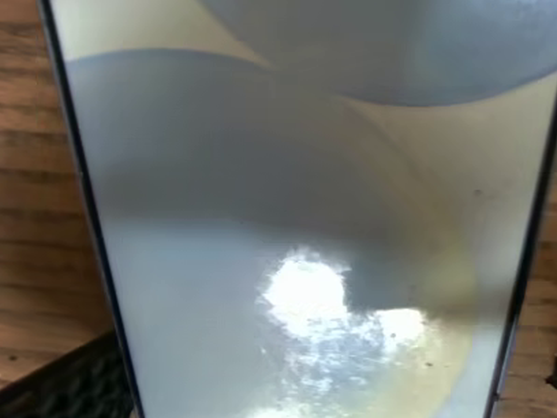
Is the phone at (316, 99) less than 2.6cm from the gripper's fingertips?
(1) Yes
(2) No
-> (2) No
